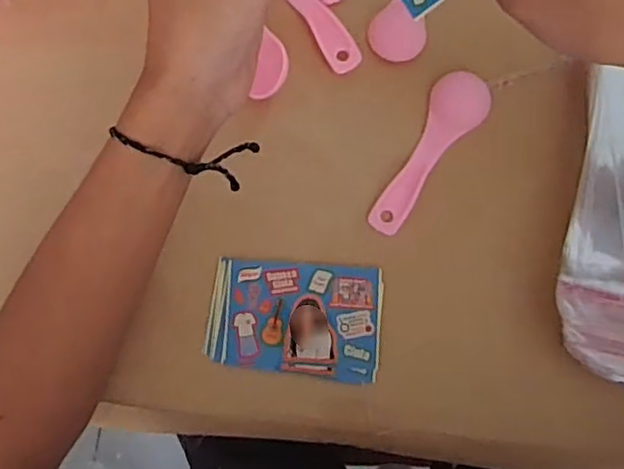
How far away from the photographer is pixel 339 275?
38.4 cm

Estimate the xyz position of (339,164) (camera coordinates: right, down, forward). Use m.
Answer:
(0.017, -0.043, 0.395)

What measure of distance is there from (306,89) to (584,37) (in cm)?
17.2

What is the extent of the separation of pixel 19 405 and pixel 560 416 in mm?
322

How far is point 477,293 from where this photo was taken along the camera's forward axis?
0.394 m

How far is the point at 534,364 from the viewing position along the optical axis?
399 mm

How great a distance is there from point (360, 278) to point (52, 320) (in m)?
0.178

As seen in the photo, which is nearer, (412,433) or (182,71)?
(182,71)

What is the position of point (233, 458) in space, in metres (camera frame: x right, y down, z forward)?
(-0.079, 0.226, 0.624)

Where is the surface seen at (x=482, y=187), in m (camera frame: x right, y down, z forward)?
(0.106, -0.029, 0.403)

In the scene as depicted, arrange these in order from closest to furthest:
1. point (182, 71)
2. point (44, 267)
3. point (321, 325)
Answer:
point (182, 71), point (44, 267), point (321, 325)

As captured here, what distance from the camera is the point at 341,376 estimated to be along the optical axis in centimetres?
37.6

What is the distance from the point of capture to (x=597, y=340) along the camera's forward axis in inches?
14.20

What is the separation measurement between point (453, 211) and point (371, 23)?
5.14 inches

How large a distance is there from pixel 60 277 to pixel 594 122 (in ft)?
1.023

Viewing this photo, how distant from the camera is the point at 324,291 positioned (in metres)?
0.381

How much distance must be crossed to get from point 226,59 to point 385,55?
15.3 cm

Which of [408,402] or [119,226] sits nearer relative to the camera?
[119,226]

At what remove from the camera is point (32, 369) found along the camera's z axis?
321 millimetres

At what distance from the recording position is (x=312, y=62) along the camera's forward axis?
404 mm

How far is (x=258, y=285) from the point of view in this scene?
379 mm

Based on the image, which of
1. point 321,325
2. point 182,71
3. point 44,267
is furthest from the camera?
point 321,325

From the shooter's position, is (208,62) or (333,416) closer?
(208,62)
